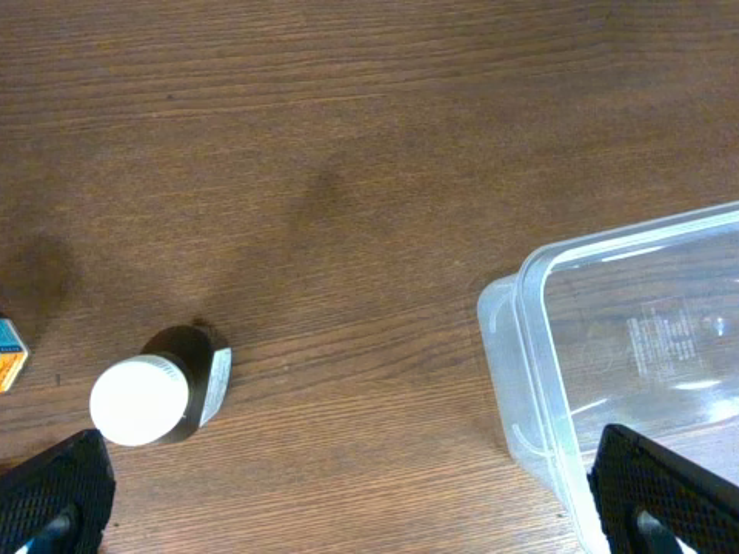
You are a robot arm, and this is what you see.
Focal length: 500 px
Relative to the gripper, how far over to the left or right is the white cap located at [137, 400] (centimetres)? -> 7.5 centimetres to the left.
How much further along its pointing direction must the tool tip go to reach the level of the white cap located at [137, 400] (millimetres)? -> 65 millimetres.
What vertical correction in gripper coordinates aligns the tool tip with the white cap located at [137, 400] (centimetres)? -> 4.2 centimetres down.
